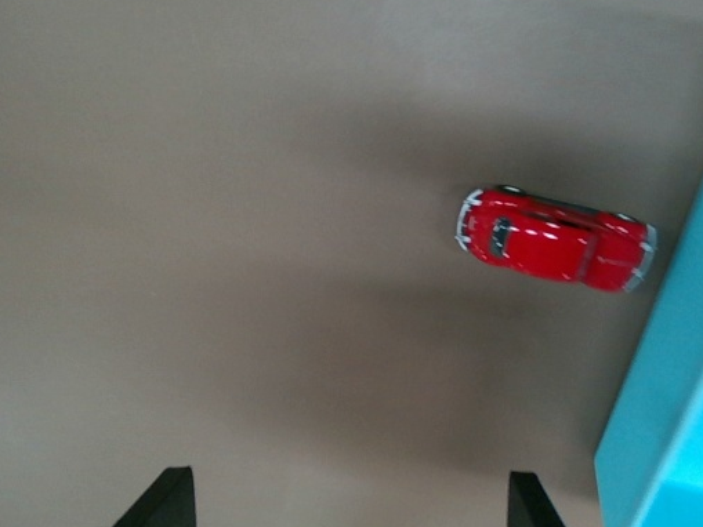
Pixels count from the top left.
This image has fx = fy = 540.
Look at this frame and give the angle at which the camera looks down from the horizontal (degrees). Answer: 65 degrees
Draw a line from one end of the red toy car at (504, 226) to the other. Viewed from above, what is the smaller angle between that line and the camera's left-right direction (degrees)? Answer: 8 degrees
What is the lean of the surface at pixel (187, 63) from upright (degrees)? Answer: 90 degrees
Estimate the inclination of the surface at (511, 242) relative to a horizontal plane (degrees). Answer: 14 degrees
